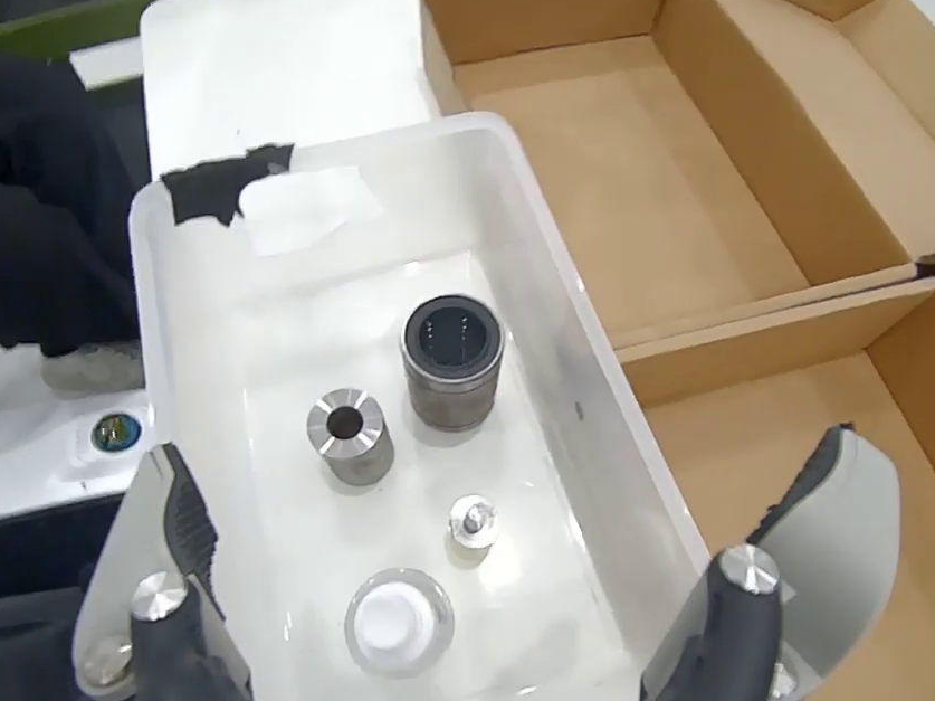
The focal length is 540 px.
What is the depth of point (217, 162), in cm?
26.0
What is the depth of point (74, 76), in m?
0.579
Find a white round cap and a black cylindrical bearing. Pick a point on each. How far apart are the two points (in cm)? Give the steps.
White round cap: pixel (398, 624), depth ~ 16.2 cm
Black cylindrical bearing: pixel (451, 370), depth ~ 25.6 cm
Difference in the image plane ~ 8.4 cm
Depth difference = 25.6 - 16.2 = 9.4 cm
Total distance = sqrt(difference in the image plane**2 + depth difference**2) = sqrt(8.4**2 + 9.4**2) = 12.6 cm
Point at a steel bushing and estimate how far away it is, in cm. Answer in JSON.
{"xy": [351, 435], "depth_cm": 27.5}
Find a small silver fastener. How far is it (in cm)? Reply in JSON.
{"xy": [475, 523], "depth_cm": 25.4}
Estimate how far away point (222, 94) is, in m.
0.421
